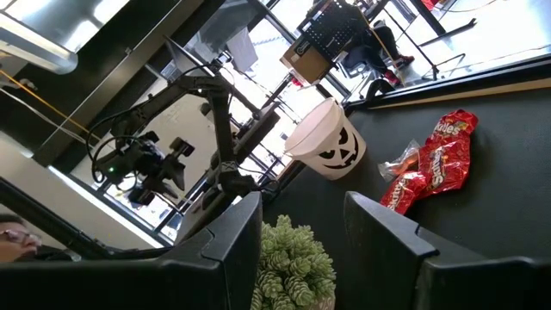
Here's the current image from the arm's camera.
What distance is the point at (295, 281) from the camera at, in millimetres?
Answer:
287 millimetres
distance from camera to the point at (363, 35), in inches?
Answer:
95.4 inches
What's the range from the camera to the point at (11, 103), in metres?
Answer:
3.149 metres
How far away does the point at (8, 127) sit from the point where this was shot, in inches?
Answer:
124.8 inches
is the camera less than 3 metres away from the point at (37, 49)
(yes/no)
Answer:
yes
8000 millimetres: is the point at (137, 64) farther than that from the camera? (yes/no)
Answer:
no
